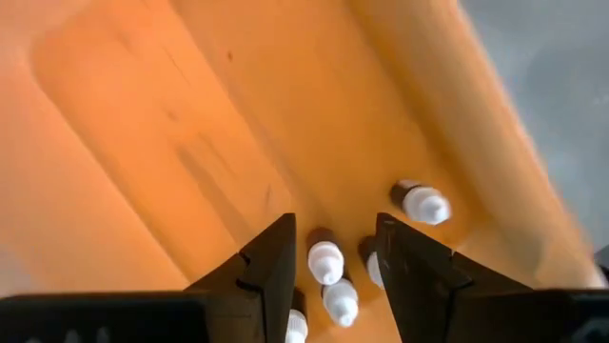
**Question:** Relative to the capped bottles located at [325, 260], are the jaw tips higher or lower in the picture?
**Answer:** higher

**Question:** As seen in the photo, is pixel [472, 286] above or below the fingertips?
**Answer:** below

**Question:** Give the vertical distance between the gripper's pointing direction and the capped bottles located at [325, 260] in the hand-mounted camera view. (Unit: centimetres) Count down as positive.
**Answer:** 3.7

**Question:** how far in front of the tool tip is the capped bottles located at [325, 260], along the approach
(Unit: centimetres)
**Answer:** 2.8

